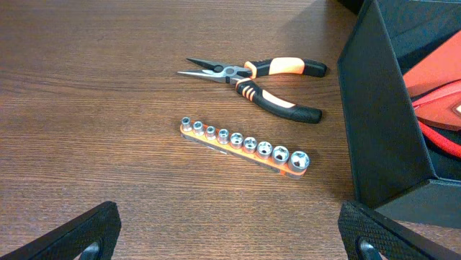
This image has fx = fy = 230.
Is the box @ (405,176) on the gripper's right or left side? Right.
Determine if the end effector, advanced 7.3 cm along its pointing direction, would still be short of the orange socket rail. Yes.
What's the remaining forward stroke to the pliers @ (225,73)? Roughly is fine. 19 cm.
Is the pointing axis of your fingers within 3 cm of the pliers @ (225,73)? Yes.
From the tips of the fingers, how far forward along the approach axis is the box? Roughly is fine. 4 cm.
